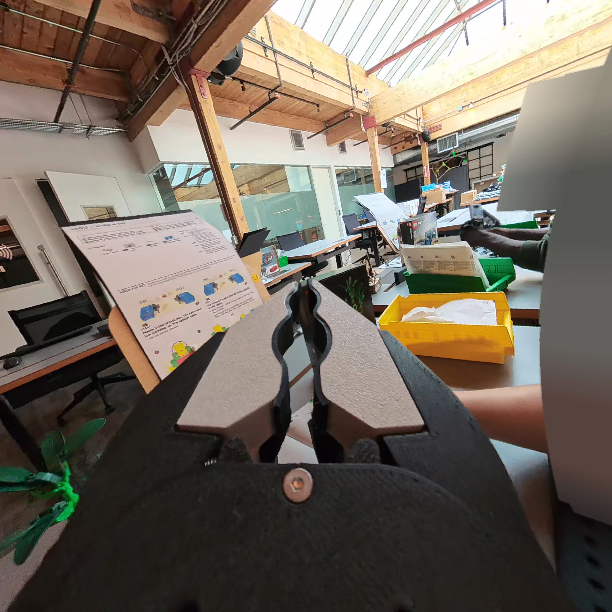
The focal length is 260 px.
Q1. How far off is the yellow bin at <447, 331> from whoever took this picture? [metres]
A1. 0.608 m

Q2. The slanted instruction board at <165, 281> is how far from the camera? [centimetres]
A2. 52.1 cm

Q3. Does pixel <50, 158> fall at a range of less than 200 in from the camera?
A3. Yes

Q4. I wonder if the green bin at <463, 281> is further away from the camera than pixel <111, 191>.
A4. No

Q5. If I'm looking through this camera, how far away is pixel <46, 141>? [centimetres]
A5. 327.2 cm

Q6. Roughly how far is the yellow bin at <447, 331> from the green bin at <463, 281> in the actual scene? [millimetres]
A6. 320 mm

